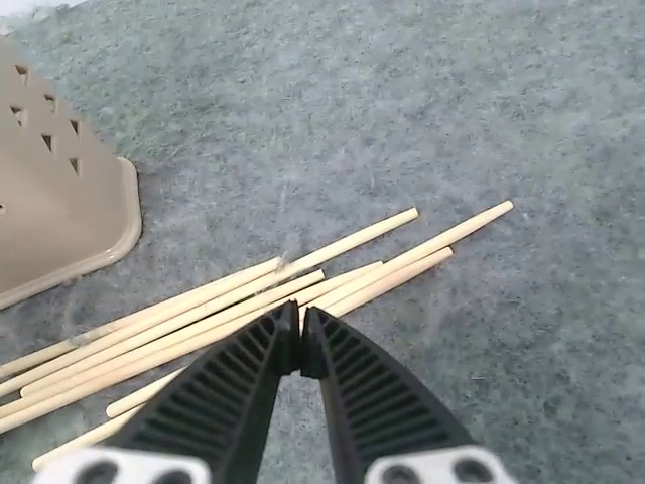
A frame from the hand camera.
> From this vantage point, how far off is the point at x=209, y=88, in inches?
10.6 inches
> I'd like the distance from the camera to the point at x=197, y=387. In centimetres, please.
9.5 centimetres
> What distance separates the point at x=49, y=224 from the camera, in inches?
7.7 inches
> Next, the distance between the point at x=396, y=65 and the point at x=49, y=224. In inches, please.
7.0 inches
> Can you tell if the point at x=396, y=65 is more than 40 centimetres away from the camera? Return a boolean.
false
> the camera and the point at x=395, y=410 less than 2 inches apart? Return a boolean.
false
